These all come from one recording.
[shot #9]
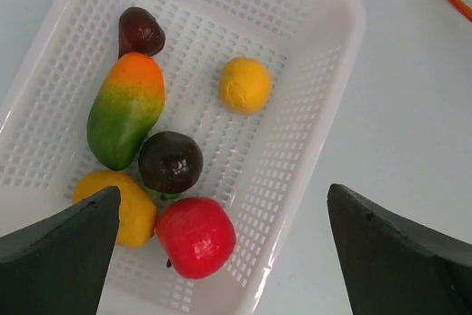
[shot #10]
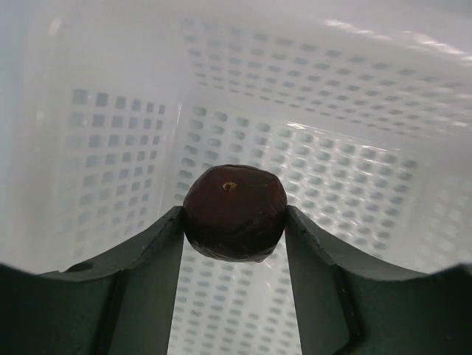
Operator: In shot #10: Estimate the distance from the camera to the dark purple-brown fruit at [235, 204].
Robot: 13.0 cm
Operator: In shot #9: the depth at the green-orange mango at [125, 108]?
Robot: 34.4 cm
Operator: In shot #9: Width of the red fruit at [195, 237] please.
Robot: 6.6 cm
